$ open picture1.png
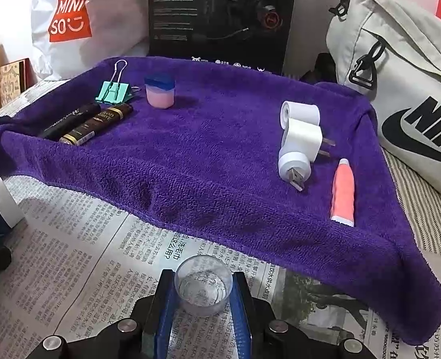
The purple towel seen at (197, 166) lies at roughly 18 centimeters from the camera.
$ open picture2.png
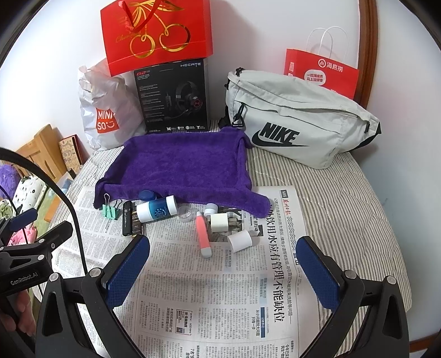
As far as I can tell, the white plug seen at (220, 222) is 27 centimeters from the camera.
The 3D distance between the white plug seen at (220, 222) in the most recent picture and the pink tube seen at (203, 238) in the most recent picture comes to 4 centimeters.
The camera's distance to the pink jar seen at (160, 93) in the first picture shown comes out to 24 centimeters.
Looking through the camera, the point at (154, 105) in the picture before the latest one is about 25 centimeters away.
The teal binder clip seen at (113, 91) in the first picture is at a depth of 25 centimeters.
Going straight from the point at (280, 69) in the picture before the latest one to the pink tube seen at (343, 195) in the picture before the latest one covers 24 centimeters.
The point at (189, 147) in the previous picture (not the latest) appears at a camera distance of 20 centimeters.
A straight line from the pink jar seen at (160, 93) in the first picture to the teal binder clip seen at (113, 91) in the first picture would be 7 centimeters long.
